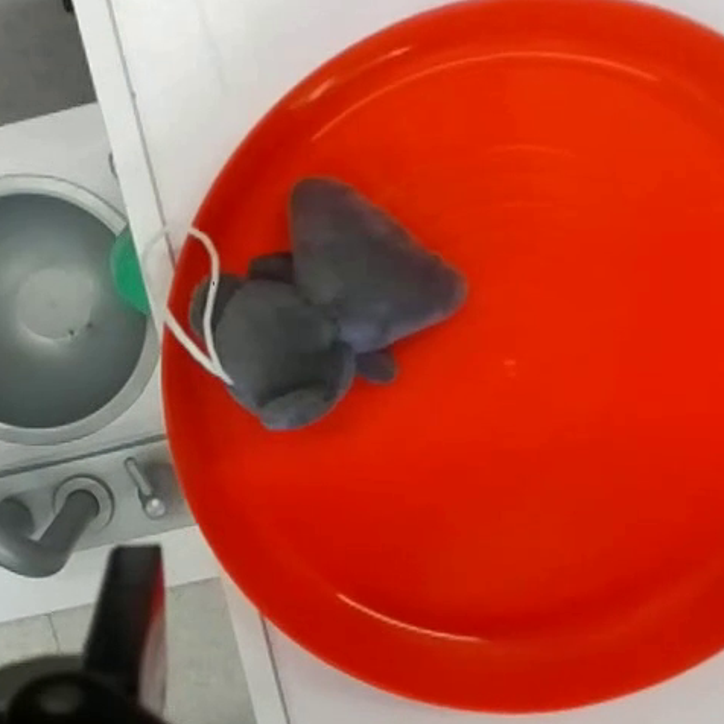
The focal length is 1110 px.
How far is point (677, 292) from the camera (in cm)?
29.2
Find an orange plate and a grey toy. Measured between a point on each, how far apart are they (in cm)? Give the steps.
Orange plate: pixel (505, 536), depth ≈ 30.7 cm
Grey toy: pixel (329, 300), depth ≈ 26.9 cm
Difference across the image ≈ 7.8 cm
Depth difference = 30.7 − 26.9 = 3.8 cm
Total distance = √(difference across the image² + depth difference²) = √(7.8² + 3.8²) = 8.7 cm
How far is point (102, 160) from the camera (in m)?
0.66
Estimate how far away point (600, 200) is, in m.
0.29
